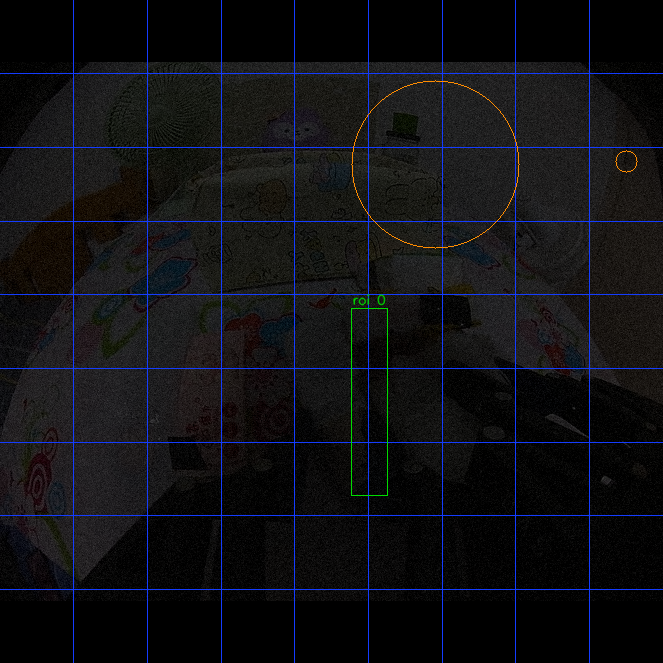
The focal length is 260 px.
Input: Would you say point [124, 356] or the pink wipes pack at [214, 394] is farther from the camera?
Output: Ranking point [124, 356] and the pink wipes pack at [214, 394] by depth, the farther comes out as point [124, 356].
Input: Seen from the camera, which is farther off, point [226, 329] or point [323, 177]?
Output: Depth comparison of point [226, 329] and point [323, 177]: the farther is point [226, 329].
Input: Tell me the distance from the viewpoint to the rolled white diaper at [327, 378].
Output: The camera is separated from the rolled white diaper at [327, 378] by 128 mm.
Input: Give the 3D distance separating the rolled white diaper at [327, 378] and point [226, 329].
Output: The distance of the rolled white diaper at [327, 378] from point [226, 329] is about 90 mm.
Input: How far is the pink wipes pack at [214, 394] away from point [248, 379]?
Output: Taking depth into account, the pink wipes pack at [214, 394] and point [248, 379] are 25 mm apart.
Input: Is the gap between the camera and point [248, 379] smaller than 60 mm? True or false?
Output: false
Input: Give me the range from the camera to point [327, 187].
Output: Measured from the camera, point [327, 187] is 145 mm away.
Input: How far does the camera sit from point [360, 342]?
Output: The estimated depth of point [360, 342] from the camera is 128 mm.
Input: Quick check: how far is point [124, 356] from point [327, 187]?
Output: distance from point [124, 356] to point [327, 187] is roughly 197 mm
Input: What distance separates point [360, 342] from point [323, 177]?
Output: Point [360, 342] and point [323, 177] are 112 mm apart.
